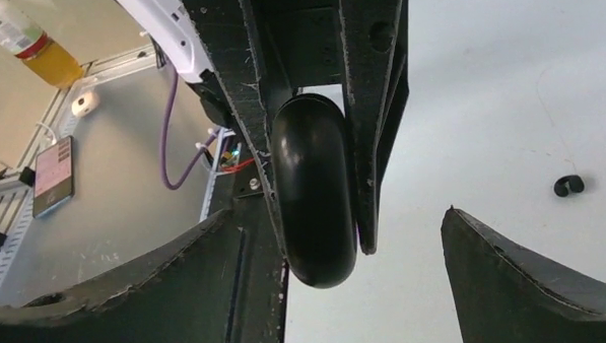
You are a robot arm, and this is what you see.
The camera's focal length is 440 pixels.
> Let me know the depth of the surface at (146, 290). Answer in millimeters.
83 millimeters.
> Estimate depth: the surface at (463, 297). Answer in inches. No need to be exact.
5 inches.
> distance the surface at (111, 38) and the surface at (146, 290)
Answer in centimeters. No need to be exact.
113 centimeters.
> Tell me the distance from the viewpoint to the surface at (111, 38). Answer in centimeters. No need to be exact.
107 centimeters.
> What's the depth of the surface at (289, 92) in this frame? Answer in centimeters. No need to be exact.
17 centimeters.
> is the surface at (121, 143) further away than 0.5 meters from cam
Yes.
